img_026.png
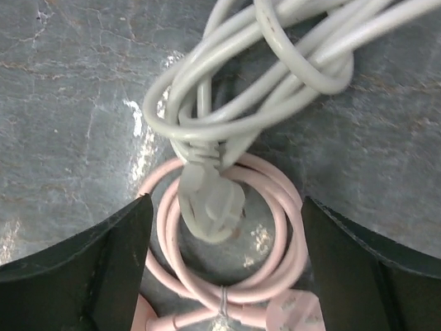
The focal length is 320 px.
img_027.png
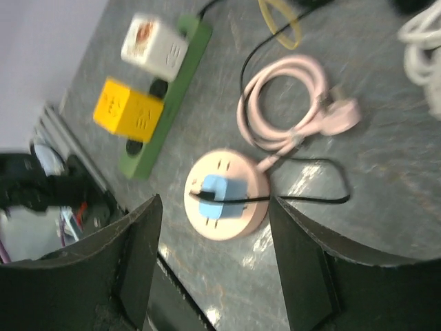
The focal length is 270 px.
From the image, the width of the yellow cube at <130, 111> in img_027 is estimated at 80 millimetres.
